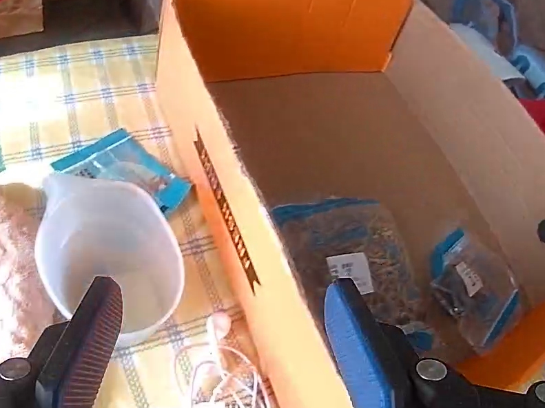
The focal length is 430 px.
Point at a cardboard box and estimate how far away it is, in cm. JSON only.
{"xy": [292, 90], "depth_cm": 35.8}
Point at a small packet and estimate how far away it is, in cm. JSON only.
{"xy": [120, 159], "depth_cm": 28.3}
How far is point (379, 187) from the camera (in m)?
0.315
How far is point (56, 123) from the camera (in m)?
0.293
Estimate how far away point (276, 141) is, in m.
0.319
